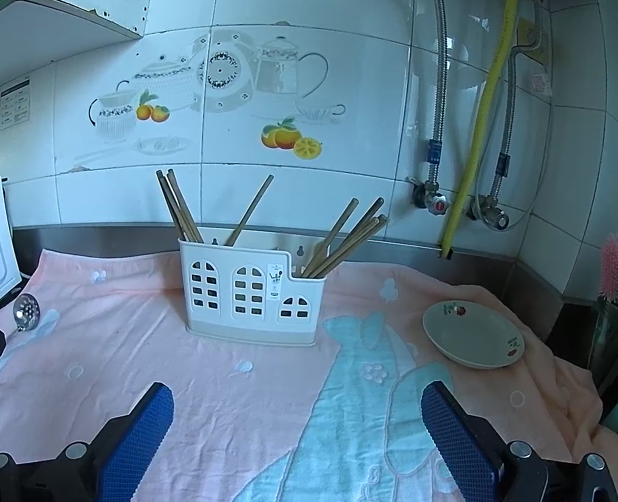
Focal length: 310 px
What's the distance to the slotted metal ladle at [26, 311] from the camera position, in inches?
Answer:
approximately 14 in
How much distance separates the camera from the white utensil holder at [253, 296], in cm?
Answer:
approximately 40 cm
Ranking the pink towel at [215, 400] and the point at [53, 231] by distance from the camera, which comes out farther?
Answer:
the point at [53, 231]
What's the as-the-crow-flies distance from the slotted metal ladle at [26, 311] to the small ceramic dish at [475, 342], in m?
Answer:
approximately 0.76 m
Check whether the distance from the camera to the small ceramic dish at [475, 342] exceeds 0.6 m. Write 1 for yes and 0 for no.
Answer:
0
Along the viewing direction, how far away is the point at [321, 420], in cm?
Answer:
approximately 31 cm
